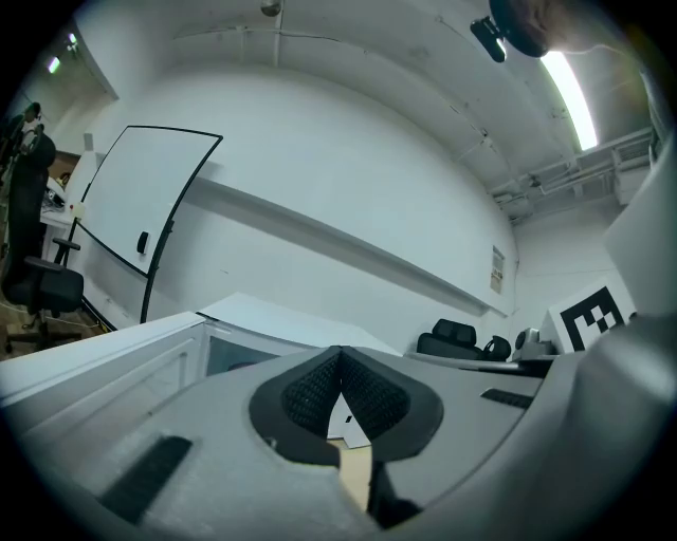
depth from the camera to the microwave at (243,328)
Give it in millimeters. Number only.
221
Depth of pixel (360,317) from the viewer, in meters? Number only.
1.087
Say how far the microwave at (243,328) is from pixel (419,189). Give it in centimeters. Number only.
148.4
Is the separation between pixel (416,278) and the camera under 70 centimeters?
No
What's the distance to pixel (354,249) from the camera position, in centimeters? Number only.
111.2
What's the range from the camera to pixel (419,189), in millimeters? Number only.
1186
